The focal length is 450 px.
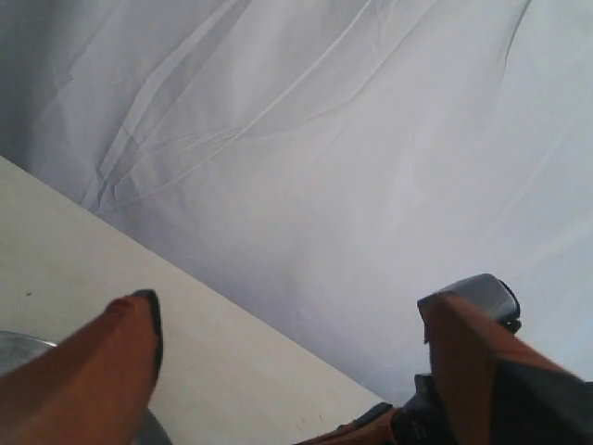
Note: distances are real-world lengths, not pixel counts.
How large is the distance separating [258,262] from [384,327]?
0.268 metres

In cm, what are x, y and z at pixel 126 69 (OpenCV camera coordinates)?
(-21.9, -17.0, 59.7)

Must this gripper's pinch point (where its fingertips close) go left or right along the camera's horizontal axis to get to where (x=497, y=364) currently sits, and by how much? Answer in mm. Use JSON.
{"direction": "right", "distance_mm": 35}

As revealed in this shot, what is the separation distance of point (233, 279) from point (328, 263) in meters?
0.159

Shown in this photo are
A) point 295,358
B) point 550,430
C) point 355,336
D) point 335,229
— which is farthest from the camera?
point 355,336

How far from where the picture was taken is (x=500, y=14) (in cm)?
66.3

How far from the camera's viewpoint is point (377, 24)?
2.108 feet

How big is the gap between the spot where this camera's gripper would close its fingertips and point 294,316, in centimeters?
69.3

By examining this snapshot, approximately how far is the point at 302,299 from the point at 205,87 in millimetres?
385

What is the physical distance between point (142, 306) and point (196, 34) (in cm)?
56.1

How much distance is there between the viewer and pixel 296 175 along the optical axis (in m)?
0.702

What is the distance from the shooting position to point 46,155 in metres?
0.613

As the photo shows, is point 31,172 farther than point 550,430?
Yes

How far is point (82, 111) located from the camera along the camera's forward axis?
0.603 metres

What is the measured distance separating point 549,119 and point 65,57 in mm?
705

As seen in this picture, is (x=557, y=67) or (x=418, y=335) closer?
(x=557, y=67)

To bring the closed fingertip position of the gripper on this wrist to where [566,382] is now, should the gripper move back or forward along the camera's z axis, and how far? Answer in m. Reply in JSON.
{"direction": "back", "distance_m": 0.041}

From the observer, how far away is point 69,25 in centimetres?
56.0

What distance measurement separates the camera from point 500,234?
78.4cm

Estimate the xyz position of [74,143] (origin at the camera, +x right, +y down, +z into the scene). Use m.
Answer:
(-0.295, -0.078, 0.617)

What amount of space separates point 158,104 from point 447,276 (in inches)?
21.77

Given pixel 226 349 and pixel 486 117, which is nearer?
pixel 226 349

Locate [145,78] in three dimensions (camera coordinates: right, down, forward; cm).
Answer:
(-19.7, -16.2, 60.7)

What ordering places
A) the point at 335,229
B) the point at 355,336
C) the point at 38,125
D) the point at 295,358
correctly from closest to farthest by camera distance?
the point at 38,125
the point at 295,358
the point at 335,229
the point at 355,336

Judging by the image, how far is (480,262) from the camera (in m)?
0.800

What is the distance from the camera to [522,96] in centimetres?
70.9

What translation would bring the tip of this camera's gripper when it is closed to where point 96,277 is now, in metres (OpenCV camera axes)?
(-0.200, 0.045, 0.341)
